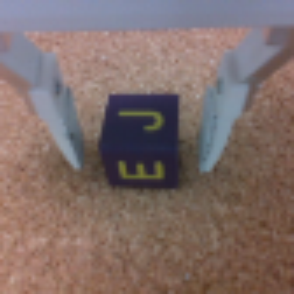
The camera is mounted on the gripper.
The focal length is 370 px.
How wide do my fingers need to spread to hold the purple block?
0.03 m.
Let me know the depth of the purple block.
0.17 m.
